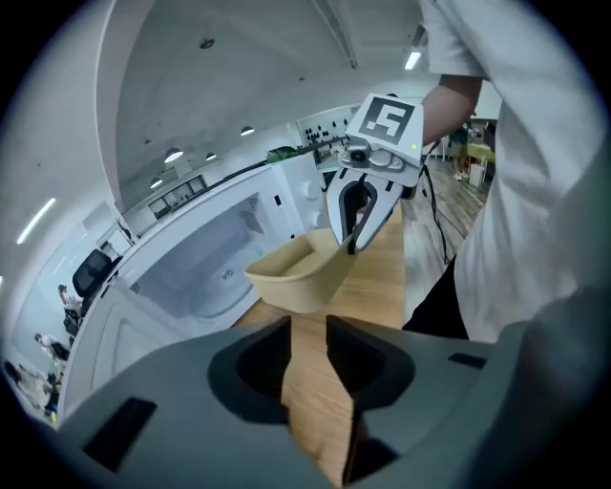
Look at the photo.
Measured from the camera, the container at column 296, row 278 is 119 mm away.
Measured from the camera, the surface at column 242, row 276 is 350 mm away.
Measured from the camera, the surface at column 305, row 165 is 275 mm away.
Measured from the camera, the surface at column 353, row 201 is 196 mm away.
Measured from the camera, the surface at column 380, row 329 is 69 mm away.
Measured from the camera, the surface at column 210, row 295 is 324 mm away.
